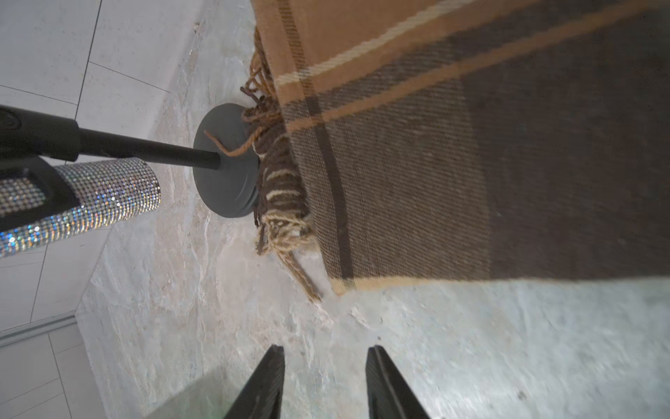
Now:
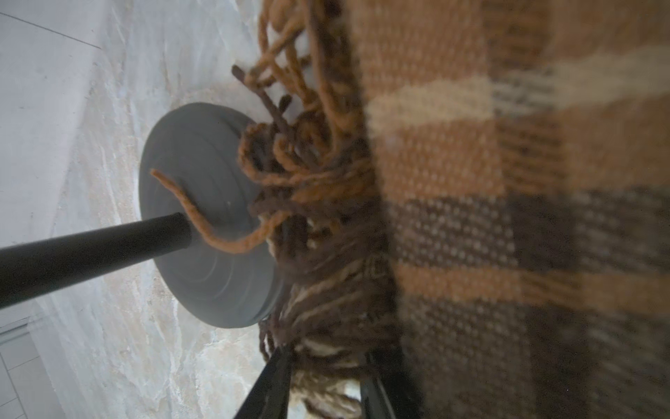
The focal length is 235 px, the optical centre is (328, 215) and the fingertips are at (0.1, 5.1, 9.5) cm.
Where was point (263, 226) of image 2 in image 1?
[250, 137]
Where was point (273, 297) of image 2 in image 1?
[257, 179]
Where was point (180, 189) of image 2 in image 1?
[215, 138]
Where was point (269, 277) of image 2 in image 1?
[256, 167]
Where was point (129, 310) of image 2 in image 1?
[173, 248]
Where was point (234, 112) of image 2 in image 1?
[241, 106]
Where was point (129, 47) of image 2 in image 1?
[190, 86]
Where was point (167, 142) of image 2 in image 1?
[211, 123]
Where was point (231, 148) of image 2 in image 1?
[239, 115]
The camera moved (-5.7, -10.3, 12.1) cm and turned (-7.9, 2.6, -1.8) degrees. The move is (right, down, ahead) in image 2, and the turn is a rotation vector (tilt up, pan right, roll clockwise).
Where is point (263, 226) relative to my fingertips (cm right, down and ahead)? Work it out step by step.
Match in image 1: (250, 137)
Lens distortion: small, but non-square pixels can throw off triangulation
Depth by eye ≈ 9.1 cm
Right of the camera = (x - centre x) * depth / focal length = (263 - 328) * 9.1 / 235 = -2.5 cm
Down from the camera = (y - centre y) * depth / focal length = (226 - 215) * 9.1 / 235 = 0.4 cm
From the fingertips = (right, down, depth) - fingertips = (-2.5, 0.4, 9.1) - (0.1, 5.1, 9.5) = (-2.6, -4.7, -0.4) cm
Between the fingers? no
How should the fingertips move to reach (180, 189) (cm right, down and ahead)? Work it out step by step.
Match in image 1: (215, 138)
Lens distortion: small, but non-square pixels can throw off triangulation
Depth by eye ≈ 12.7 cm
Right of the camera = (x - centre x) * depth / focal length = (180 - 328) * 12.7 / 235 = -8.0 cm
Down from the camera = (y - centre y) * depth / focal length = (189 - 215) * 12.7 / 235 = -1.4 cm
From the fingertips = (right, down, depth) - fingertips = (-8.0, -1.4, 12.7) - (0.1, 5.1, 9.5) = (-8.1, -6.5, 3.2) cm
Between the fingers? no
